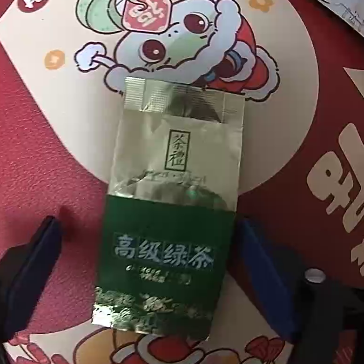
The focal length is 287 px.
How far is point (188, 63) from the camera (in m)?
0.13
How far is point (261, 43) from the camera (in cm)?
13.2
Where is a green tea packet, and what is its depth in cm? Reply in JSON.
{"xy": [172, 210], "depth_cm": 11.4}
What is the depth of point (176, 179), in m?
0.12
